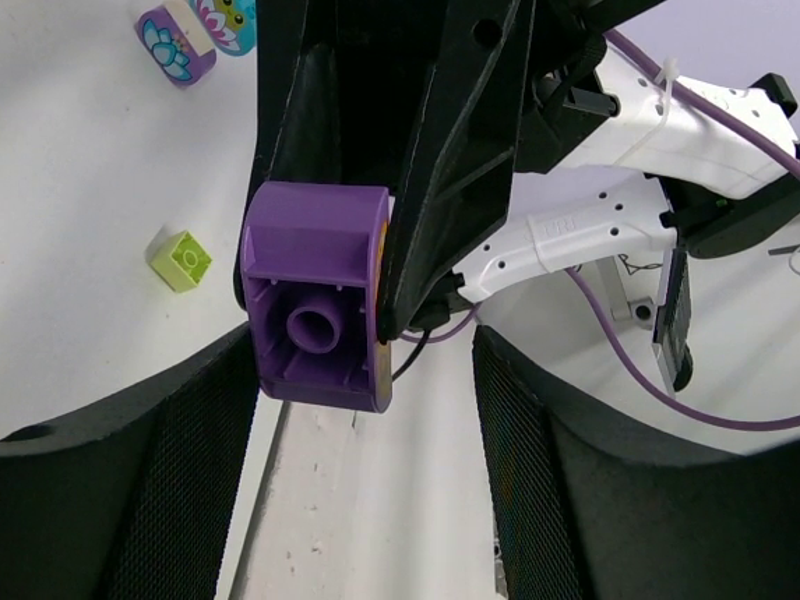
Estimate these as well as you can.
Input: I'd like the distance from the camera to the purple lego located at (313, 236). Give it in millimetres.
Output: It's roughly 119 mm from the lens.
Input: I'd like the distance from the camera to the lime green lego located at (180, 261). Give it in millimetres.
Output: It's roughly 392 mm from the lens.
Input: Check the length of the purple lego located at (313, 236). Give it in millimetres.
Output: It comes to about 56 mm.
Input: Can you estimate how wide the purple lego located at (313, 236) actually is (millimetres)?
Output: Close to 31 mm.
